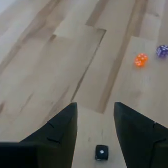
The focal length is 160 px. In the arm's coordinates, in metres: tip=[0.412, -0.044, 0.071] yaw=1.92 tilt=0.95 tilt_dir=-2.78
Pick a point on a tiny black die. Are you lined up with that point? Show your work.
Tiny black die: at (101, 152)
Going straight down, the gripper lands at: (93, 140)
Offset right in the image ~ 0.008 m
Offset up in the image ~ -0.014 m
Image right, in the arm's axes = (cos(yaw), sin(yaw)) = (cos(1.92), sin(1.92)) = (-0.342, 0.940)
Image up, in the arm's axes = (-sin(yaw), cos(yaw)) = (-0.940, -0.342)
Move = offset right * image right + offset up * image up = 0.008 * (-0.342, 0.940) + (-0.014) * (-0.940, -0.342) = (0.010, 0.012) m
Goal = tip + move = (0.412, -0.044) + (0.010, 0.012) = (0.422, -0.032) m
Length of the move = sqrt(0.010**2 + 0.012**2) = 0.016 m
Lined up (within 0.02 m)? 0.016 < 0.02, so yes
